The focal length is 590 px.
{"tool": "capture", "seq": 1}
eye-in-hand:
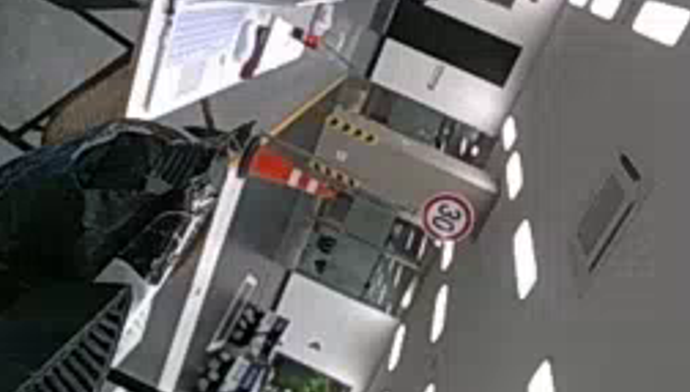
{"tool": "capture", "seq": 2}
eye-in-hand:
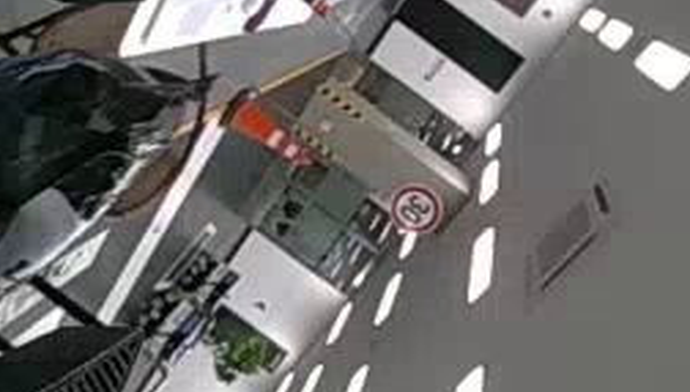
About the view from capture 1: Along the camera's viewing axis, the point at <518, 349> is 4.72 m out.
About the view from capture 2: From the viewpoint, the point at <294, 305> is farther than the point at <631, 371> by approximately 7.95 m.
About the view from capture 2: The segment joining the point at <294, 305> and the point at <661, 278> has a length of 8.25 m.
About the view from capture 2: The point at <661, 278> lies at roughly 2.92 m from the camera.
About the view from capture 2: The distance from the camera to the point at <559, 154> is 5.59 m.
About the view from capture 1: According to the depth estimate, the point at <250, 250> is 7.77 m from the camera.
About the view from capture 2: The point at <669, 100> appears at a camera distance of 4.11 m.
